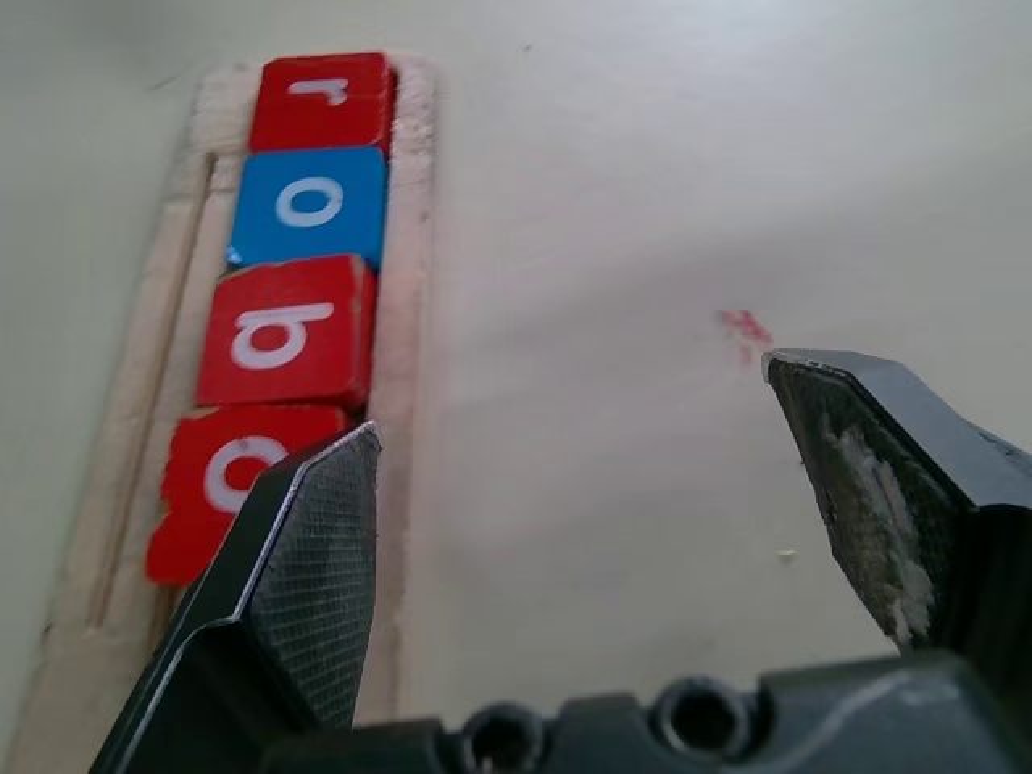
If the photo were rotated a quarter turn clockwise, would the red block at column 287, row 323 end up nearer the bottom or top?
Top.
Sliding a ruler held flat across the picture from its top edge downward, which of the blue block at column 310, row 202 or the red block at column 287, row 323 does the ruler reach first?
The blue block.
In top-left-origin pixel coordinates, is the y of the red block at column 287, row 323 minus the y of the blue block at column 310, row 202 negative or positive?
Positive.
